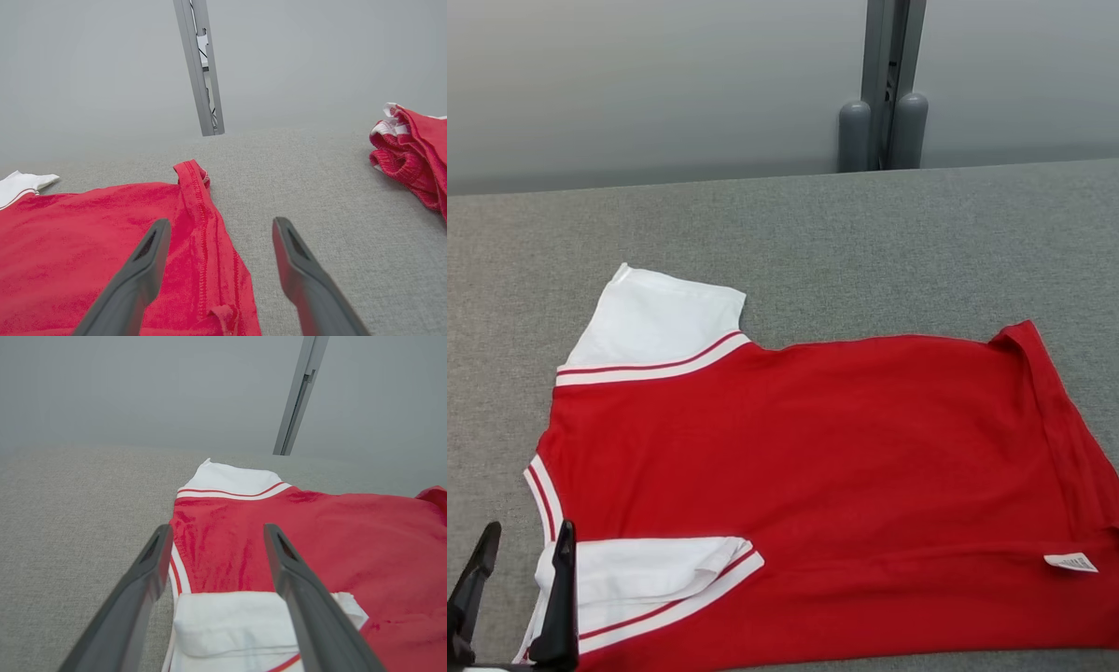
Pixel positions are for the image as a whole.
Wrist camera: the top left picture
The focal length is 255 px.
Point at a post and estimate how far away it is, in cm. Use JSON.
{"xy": [197, 62], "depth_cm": 66.6}
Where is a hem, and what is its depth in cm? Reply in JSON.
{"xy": [202, 229], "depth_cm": 22.4}
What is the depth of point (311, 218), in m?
0.239
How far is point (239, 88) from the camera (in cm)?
70.2
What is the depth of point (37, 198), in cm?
31.9
